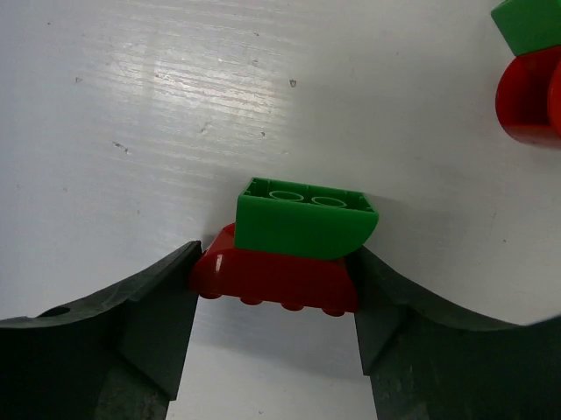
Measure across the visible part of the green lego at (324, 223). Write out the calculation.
True size ≈ 4.3 cm
Edges: (237, 211), (372, 230)
Size in pixels = √((372 − 237)² + (230 − 211)²) = 136 px
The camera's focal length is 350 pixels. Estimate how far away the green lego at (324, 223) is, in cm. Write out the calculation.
Depth = focal length × true size ÷ size in pixels = 350 × 4.3 ÷ 136 = 11.1 cm
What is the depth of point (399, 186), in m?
0.141
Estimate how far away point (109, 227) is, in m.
0.156
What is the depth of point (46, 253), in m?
0.162
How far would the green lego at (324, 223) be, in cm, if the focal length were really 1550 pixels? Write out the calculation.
Depth = focal length × true size ÷ size in pixels = 1550 × 4.3 ÷ 136 = 49.0 cm
